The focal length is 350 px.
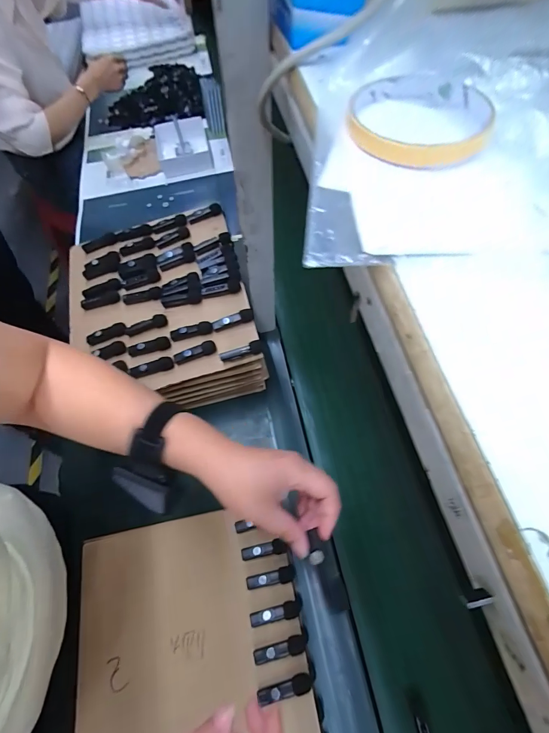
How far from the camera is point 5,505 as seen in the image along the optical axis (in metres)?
0.411

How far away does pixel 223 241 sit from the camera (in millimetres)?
608

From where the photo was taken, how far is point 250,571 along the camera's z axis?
0.478m

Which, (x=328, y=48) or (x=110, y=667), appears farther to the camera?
(x=110, y=667)

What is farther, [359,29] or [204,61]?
[204,61]

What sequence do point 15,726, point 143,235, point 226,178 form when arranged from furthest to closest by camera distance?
point 226,178 → point 143,235 → point 15,726

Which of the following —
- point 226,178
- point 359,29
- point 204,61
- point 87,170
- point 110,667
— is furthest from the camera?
point 204,61

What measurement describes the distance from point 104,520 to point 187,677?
232 millimetres

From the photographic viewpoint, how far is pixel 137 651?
451 mm

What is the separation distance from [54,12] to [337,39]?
1.583 meters

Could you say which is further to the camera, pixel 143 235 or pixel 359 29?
pixel 143 235

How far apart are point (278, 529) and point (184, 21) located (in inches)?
60.02

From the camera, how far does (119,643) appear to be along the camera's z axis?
1.495 feet

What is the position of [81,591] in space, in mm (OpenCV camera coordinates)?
(-267, 311, 483)

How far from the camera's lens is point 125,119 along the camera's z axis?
1.025 metres

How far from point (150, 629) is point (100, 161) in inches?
42.49

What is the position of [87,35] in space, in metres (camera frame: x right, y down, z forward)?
(-0.679, -1.197, 1.265)

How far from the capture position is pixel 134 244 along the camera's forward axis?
630 millimetres

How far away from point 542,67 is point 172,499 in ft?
1.434

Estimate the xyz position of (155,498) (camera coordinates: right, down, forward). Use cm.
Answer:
(-11.6, 12.9, 34.0)

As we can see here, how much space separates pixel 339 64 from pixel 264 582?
547 mm

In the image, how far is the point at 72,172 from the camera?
1.119 m

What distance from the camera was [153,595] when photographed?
48.3 centimetres
